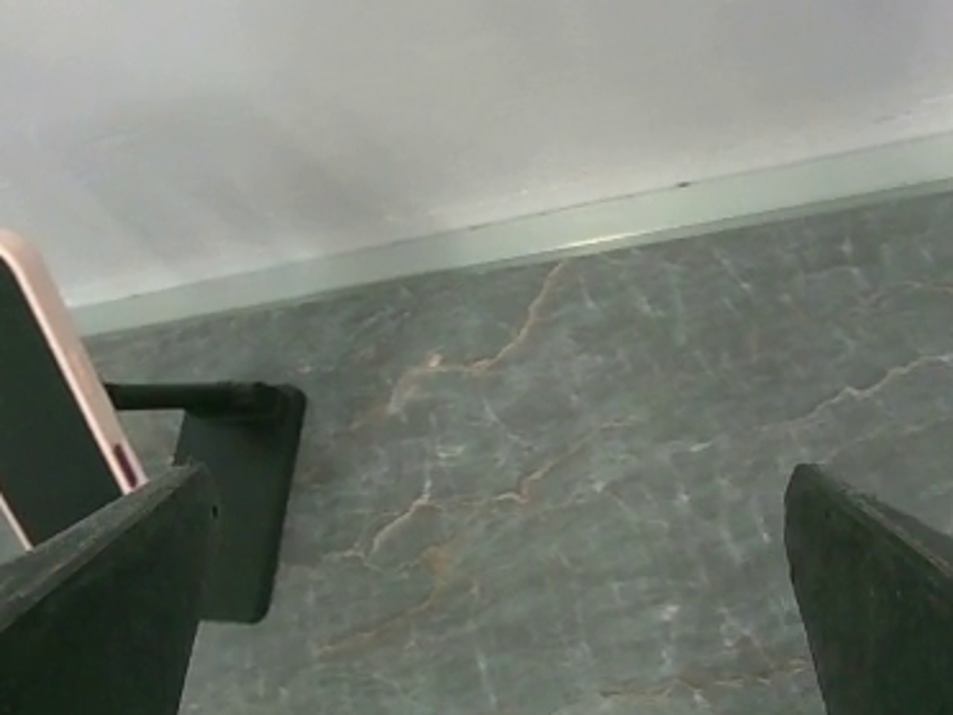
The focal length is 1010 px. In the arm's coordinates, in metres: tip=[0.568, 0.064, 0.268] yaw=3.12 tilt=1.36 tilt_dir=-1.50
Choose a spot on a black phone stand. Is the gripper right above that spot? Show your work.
Black phone stand: pixel (242, 426)
Going straight down, the gripper lands at: (791, 702)
Offset right in the image ≈ -0.247 m
Offset up in the image ≈ 0.147 m
Image right, in the arm's axes = (cos(yaw), sin(yaw)) = (cos(3.12), sin(3.12)) = (-1.000, 0.022)
Image up, in the arm's axes = (-sin(yaw), cos(yaw)) = (-0.022, -1.000)
Move = offset right × image right + offset up × image up = -0.247 × (-1.000, 0.022) + 0.147 × (-0.022, -1.000) = (0.244, -0.152) m
Goal = tip + move = (0.568, 0.064) + (0.244, -0.152) = (0.812, -0.088) m
Distance to move = √(0.244² + (-0.152)²) = 0.287 m
Lined up (within 0.02 m)? 0.287 ≥ 0.02, so no
